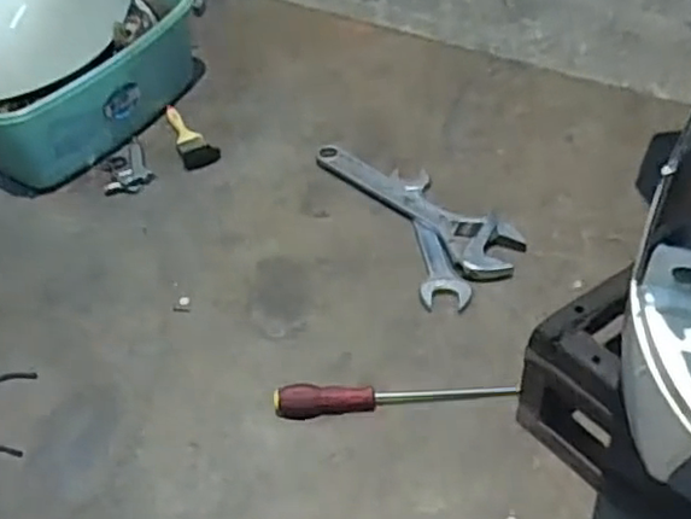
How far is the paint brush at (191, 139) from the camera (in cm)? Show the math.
Edges: (165, 110), (218, 160)
Physical span across the view ≈ 12.2 cm
Span in pixels = sqrt((218 - 165)^2 + (160 - 110)^2) = 73 px
Focal length ≈ 760 px
Depth = focal length * physical span / span in pixels = 760 * 12.2 / 73 = 127.0 cm
